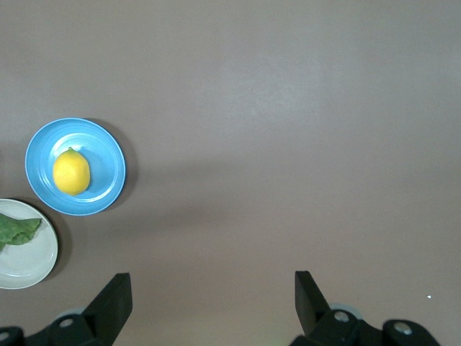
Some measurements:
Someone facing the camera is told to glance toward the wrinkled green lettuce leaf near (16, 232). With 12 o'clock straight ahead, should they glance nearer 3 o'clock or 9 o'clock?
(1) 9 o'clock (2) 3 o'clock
2
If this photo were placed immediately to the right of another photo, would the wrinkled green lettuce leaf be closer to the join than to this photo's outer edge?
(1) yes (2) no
1
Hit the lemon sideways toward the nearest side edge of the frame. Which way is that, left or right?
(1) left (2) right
1
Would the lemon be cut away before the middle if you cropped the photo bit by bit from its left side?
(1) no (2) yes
2
